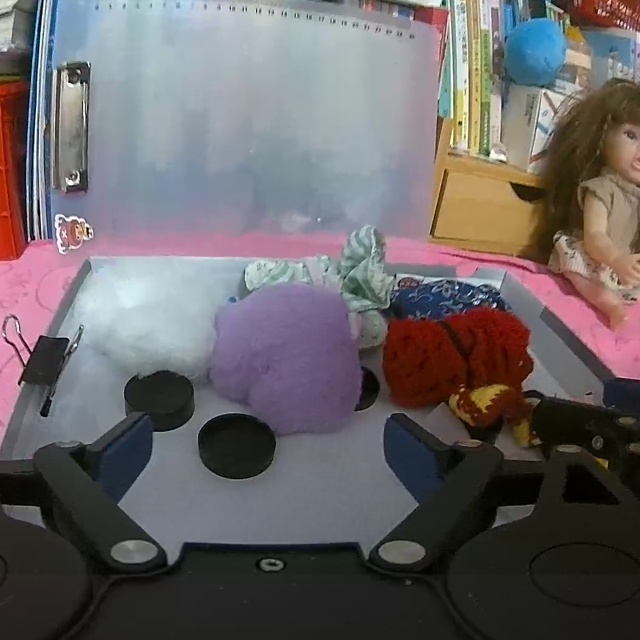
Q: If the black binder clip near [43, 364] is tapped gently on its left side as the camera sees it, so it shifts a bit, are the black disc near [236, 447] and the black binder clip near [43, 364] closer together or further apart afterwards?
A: Closer together.
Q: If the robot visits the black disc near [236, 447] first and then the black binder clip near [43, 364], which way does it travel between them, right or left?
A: Left.
